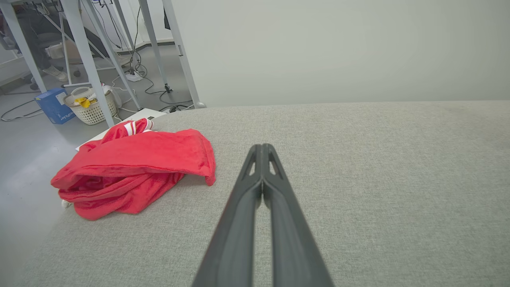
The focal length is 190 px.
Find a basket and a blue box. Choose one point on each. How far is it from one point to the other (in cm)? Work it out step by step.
Basket: at (91, 116), depth: about 105.1 cm
Blue box: at (59, 113), depth: about 110.5 cm
Difference in the image plane: about 25.5 cm
Depth difference = 110.5 - 105.1 = 5.4 cm
Total distance = sqrt(difference in the image plane^2 + depth difference^2) = sqrt(25.5^2 + 5.4^2) = 26.1 cm
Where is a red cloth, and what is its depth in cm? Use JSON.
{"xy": [122, 170], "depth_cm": 21.9}
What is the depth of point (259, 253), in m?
0.191
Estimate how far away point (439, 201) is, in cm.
21.1
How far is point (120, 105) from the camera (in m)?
1.208
